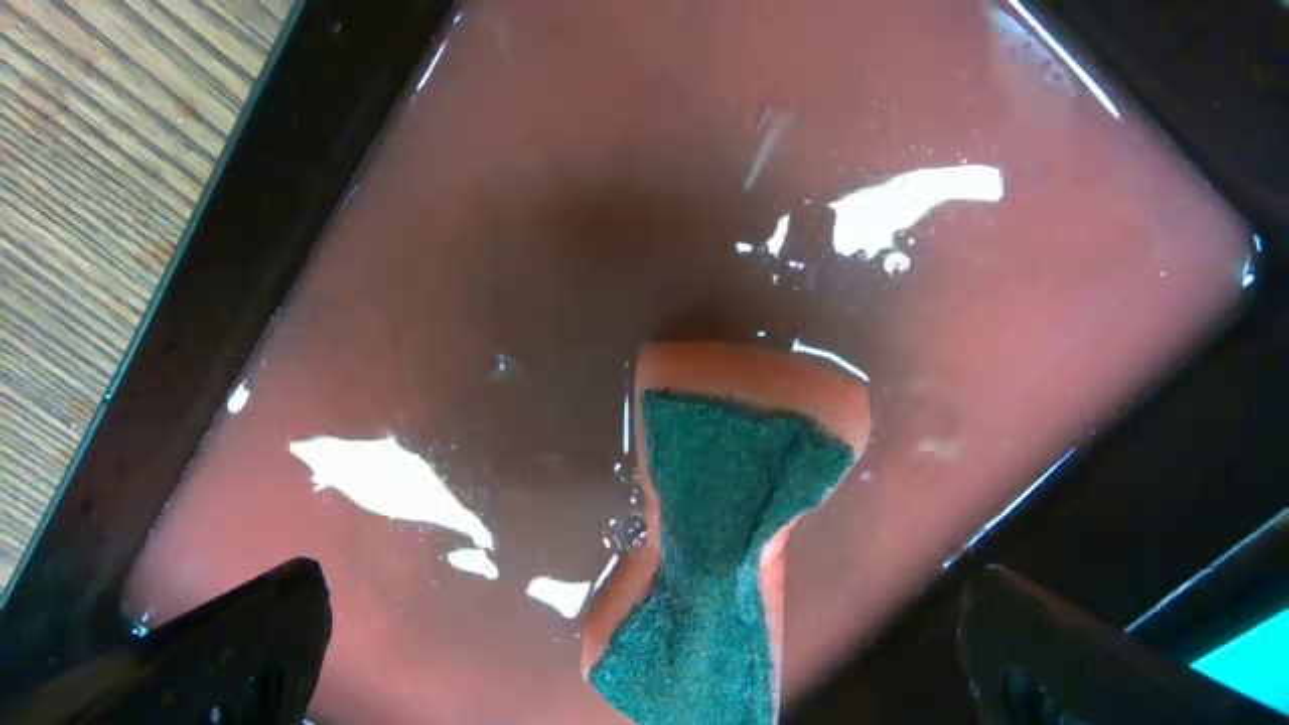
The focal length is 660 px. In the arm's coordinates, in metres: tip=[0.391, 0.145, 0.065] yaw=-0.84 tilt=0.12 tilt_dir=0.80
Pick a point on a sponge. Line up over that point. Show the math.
Sponge: at (750, 415)
Spot straight below the gripper: (645, 459)
Error right in the picture ≈ 0.021 m
Error up in the picture ≈ 0.011 m
Picture right, in the arm's axes = (cos(yaw), sin(yaw)) = (cos(-0.84), sin(-0.84)) = (0.667, -0.745)
Picture up, in the arm's axes = (-sin(yaw), cos(yaw)) = (0.745, 0.667)
Move = error right × picture right + error up × picture up = 0.021 × (0.667, -0.745) + 0.011 × (0.745, 0.667) = (0.022, -0.008) m
New position = tip + move = (0.391, 0.145) + (0.022, -0.008) = (0.413, 0.137) m
Length of the move = √(0.022² + (-0.008)²) = 0.023 m
Lined up before moving (within 0.02 m)? 0.023 ≥ 0.02, so no
